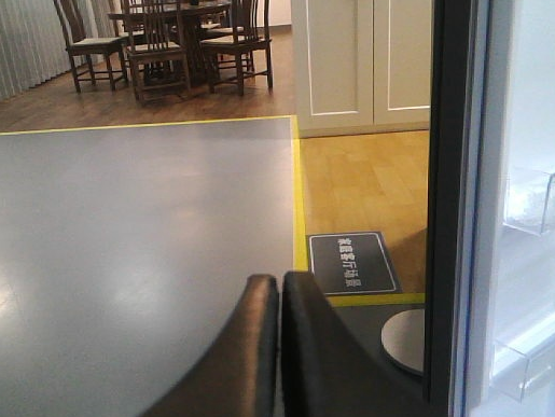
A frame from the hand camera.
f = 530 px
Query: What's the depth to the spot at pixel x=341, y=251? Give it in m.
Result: 2.084
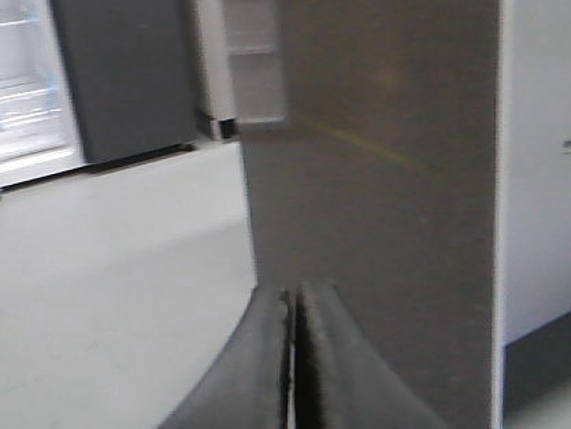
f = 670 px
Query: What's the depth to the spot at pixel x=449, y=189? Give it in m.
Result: 1.018
